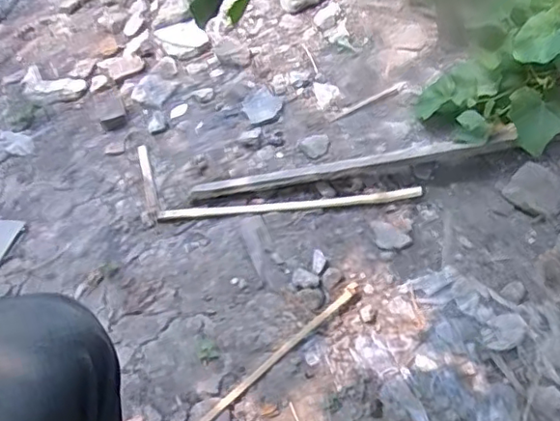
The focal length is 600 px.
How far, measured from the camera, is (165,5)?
1585mm

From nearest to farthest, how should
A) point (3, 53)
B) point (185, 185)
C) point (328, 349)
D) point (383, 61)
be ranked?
point (328, 349) → point (185, 185) → point (383, 61) → point (3, 53)

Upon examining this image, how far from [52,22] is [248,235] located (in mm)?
978

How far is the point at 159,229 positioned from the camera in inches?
45.50

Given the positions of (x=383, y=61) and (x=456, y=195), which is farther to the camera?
(x=383, y=61)

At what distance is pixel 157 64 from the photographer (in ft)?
4.808

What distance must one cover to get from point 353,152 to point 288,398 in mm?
534

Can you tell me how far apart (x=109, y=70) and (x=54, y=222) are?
457mm

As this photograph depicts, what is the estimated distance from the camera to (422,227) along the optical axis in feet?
3.500

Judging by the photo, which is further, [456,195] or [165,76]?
[165,76]

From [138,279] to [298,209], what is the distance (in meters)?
0.322

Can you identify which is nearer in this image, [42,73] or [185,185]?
[185,185]

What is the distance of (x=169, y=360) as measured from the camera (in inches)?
37.78

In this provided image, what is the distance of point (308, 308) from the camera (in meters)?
0.995

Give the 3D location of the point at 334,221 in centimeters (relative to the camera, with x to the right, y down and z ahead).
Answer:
(10.1, 2.1, 111.4)

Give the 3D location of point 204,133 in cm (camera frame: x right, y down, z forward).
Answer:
(-16.7, -16.9, 131.6)

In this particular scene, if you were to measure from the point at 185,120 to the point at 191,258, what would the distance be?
0.381 m

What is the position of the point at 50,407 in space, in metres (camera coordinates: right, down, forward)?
(-0.157, 0.135, 0.410)

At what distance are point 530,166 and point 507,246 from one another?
0.156 metres

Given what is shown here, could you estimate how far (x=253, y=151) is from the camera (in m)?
1.244

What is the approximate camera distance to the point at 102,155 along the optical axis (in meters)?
1.314

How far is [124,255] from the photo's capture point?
1.122 meters

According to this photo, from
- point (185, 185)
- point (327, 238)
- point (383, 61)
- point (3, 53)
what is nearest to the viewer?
point (327, 238)
